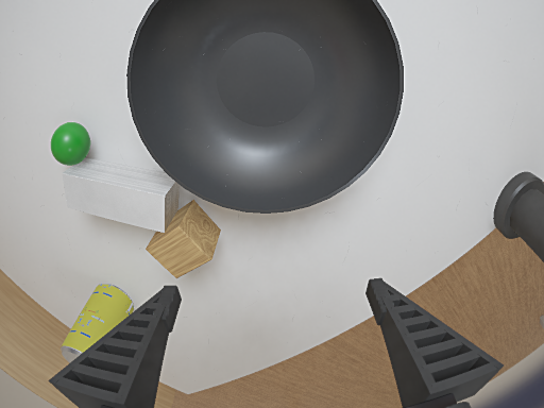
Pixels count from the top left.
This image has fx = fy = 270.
1. Is the camera closer to point (452, 273) than to the ball @ (70, 143)?
Nope
2. what depth is the can @ (97, 319) at
(in centimetres) Digits only.
27.6
3. What distance is the block @ (185, 240) from the camera at, in centimetres? Digits only.
22.7
